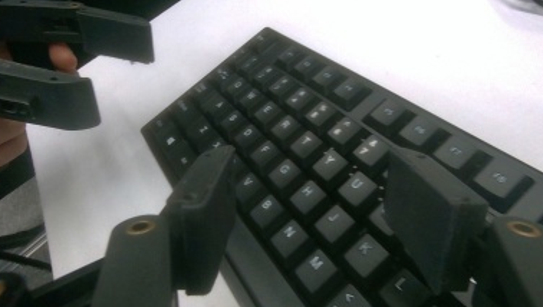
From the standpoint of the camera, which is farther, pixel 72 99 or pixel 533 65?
pixel 533 65

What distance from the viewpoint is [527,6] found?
0.192 metres

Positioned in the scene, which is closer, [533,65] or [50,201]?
[533,65]

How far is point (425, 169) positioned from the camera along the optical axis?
8.1 cm

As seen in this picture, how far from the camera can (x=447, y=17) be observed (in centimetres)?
21.0

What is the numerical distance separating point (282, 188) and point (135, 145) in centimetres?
14.8

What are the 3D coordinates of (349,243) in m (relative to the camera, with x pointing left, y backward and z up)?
(-0.033, -0.131, -0.038)

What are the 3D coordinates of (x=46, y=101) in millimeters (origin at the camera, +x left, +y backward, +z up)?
(87, -124, 20)

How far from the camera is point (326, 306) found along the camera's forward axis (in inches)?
4.74

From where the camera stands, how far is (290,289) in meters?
0.130

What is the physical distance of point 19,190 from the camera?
1.365 m

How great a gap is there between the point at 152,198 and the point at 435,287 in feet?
0.597

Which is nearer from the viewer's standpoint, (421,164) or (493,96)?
(421,164)

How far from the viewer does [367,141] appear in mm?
152

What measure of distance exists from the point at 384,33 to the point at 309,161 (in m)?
0.128

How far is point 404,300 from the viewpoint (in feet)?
0.365

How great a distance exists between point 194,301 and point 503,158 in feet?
0.521

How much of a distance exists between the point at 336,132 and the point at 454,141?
54mm

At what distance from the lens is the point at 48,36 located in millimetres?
174

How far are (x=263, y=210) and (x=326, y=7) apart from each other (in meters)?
0.199

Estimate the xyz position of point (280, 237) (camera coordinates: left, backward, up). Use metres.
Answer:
(-0.004, -0.143, -0.038)

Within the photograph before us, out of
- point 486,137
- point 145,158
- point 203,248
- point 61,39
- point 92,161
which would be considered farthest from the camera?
point 92,161

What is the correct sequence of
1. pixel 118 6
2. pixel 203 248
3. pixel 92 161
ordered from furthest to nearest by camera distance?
pixel 118 6 > pixel 92 161 > pixel 203 248
